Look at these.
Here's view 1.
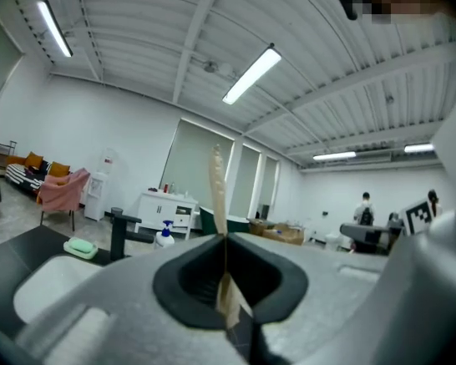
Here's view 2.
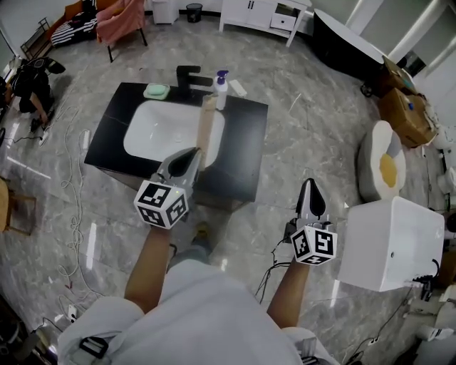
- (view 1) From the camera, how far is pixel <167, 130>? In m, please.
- about 2.43 m
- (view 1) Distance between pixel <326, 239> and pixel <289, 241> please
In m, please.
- about 1.67 m
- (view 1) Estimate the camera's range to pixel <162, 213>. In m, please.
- about 1.99 m
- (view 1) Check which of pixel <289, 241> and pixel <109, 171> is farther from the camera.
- pixel <289, 241>
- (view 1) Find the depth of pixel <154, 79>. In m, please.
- about 1.74 m
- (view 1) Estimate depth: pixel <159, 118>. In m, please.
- about 2.31 m
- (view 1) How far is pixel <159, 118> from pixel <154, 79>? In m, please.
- about 0.83 m
